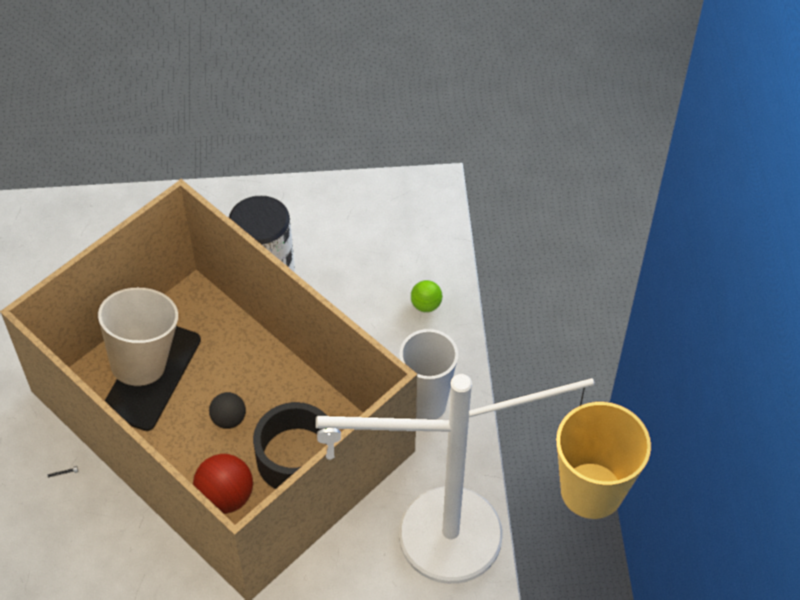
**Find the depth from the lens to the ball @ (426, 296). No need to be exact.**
1.8 m

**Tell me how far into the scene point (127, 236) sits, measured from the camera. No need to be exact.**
1.7 m

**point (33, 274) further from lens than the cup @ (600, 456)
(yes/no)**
yes

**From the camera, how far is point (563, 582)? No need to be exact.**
2.4 m

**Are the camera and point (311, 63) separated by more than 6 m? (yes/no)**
no

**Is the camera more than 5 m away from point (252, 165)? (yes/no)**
no

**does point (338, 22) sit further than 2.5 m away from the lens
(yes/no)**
yes

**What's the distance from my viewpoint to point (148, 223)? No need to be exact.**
1.7 m

